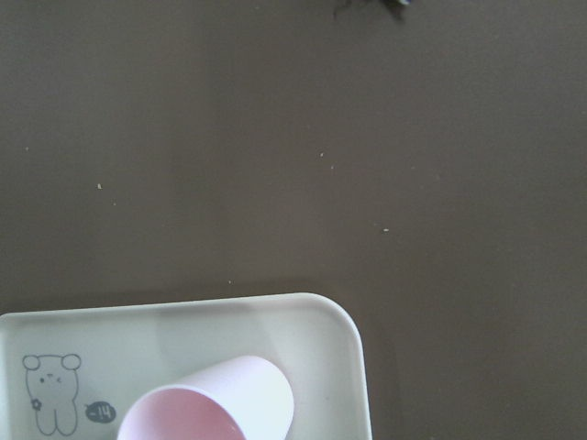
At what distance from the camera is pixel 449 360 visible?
24.2 centimetres

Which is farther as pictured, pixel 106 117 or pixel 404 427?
pixel 106 117

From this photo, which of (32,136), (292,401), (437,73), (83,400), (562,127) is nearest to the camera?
(562,127)

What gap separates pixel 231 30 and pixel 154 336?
220 millimetres

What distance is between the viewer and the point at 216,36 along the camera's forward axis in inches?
11.49

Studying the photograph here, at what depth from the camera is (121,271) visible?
31.2cm

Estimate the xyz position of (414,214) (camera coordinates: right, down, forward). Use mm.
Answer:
(70, -2, 249)

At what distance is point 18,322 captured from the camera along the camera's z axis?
1.112 feet

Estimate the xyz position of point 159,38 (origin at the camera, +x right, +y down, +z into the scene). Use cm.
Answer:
(-9.8, -13.0, 30.6)

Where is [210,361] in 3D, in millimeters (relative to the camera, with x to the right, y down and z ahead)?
(-57, 97, 287)

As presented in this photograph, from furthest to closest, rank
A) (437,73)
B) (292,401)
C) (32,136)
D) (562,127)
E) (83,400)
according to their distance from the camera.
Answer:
1. (32,136)
2. (83,400)
3. (292,401)
4. (437,73)
5. (562,127)

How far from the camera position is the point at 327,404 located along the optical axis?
0.861 ft

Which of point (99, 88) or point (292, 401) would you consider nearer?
point (292, 401)

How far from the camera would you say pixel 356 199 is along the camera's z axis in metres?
0.26

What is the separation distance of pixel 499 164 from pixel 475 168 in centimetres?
1.2

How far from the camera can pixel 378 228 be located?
0.839 feet

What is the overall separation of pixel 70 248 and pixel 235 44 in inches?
7.82

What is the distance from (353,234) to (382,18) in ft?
0.43

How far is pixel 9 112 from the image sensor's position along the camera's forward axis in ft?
1.15

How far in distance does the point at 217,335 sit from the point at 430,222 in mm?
157

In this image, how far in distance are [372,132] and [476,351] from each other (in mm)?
140

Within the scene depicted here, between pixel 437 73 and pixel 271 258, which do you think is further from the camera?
pixel 271 258

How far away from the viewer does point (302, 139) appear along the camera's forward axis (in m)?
0.27
